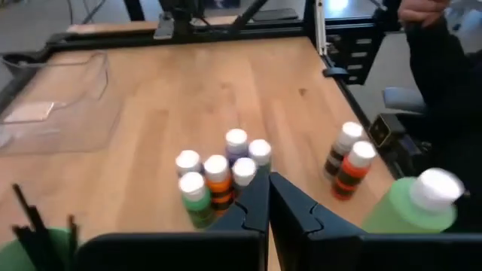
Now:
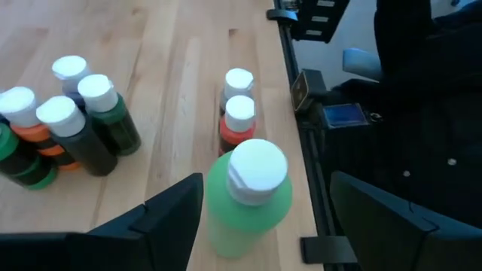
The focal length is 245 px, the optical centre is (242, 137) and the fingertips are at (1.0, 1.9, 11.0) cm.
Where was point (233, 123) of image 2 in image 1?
[360, 162]
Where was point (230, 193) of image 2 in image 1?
[414, 201]
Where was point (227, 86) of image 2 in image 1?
[344, 135]
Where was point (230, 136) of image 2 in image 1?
[356, 171]
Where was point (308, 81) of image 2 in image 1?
[387, 123]
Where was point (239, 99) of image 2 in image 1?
[362, 144]
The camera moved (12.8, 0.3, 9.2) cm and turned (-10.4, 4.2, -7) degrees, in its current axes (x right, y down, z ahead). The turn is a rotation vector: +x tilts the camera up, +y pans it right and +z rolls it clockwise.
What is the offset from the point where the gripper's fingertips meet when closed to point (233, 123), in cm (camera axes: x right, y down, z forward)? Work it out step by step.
Same point in image 1: (360, 162)
Lens distortion: small
Corrected for the turn = (360, 162) rotated by (10.4, -4.2, 7) degrees = (337, 130)
Disparity in x = 337 - 233 = 104 px
Pixels from centre = 337 - 242 = 95 px
Depth = (focal length × move right - pixels from centre × move ahead) / disparity = (245 × 12.8 - 95 × 9.2) / 104 = (3136 - 874) / 104 = 2262 / 104 = 21.8 cm
Right of the camera = (x - centre x) × depth / focal length = (233 - 242) × 21.8 / 245 = -0.8 cm
Down from the camera = (y - centre y) × depth / focal length = (123 - 137) × 21.8 / 245 = -1.2 cm
Offset = (right, down, depth) - fingertips = (-0.8, -1.2, 21.8) - (1.0, 1.9, 11.0) = (-1.8, -3.1, 10.8) cm
Between the fingers? no
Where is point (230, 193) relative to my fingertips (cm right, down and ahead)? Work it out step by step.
Same point in image 1: (414, 201)
Lens distortion: small
Corrected for the turn = (414, 201) rotated by (10.4, -4.2, 7) degrees = (377, 171)
Disparity in x = 377 - 230 = 147 px
Pixels from centre = 377 - 242 = 135 px
Depth = (focal length × move right - pixels from centre × move ahead) / disparity = (245 × 12.8 - 135 × 9.2) / 147 = (3136 - 1242) / 147 = 1894 / 147 = 12.9 cm
Right of the camera = (x - centre x) × depth / focal length = (230 - 242) × 12.9 / 245 = -0.6 cm
Down from the camera = (y - centre y) × depth / focal length = (193 - 137) × 12.9 / 245 = 2.9 cm
Offset = (right, down, depth) - fingertips = (-0.6, 2.9, 12.9) - (1.0, 1.9, 11.0) = (-1.6, 1.0, 1.9) cm
Between the fingers? maybe
